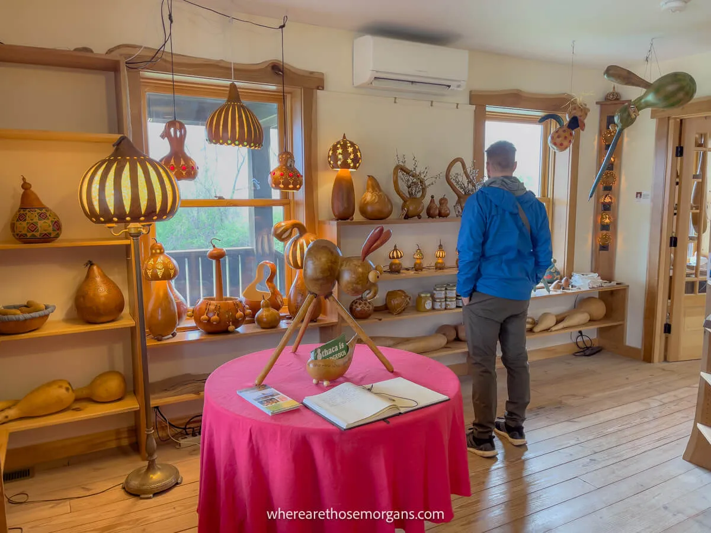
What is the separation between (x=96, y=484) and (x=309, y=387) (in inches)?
56.6

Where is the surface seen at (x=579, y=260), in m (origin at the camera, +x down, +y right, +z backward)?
(-0.05, 1.94, -4.40)

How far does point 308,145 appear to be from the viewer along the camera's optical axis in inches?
122

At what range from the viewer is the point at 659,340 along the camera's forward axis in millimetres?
4086

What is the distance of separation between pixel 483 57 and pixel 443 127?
616 mm

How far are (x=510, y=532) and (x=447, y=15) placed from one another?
2.66 m

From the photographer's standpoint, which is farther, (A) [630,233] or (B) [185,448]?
(A) [630,233]

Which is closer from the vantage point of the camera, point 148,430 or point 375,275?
point 375,275

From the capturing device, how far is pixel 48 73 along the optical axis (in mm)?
2434

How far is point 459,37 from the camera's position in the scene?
10.9ft

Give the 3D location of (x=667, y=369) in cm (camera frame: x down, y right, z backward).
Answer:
(80, 242, -394)

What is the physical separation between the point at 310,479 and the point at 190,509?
3.66ft

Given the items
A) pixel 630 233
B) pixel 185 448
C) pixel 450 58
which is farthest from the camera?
pixel 630 233

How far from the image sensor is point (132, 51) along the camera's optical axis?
2.58m

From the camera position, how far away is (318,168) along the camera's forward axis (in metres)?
3.16

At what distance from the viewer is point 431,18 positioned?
2.98 m

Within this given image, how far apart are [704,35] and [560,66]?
982 mm

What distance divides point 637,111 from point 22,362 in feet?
11.5

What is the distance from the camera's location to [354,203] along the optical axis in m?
3.08

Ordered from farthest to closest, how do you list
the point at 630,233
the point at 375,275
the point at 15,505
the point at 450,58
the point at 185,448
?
1. the point at 630,233
2. the point at 450,58
3. the point at 185,448
4. the point at 15,505
5. the point at 375,275

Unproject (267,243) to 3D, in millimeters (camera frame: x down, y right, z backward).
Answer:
(-144, -556, -3213)

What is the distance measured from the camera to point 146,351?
2289 mm

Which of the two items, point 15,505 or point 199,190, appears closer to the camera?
point 15,505
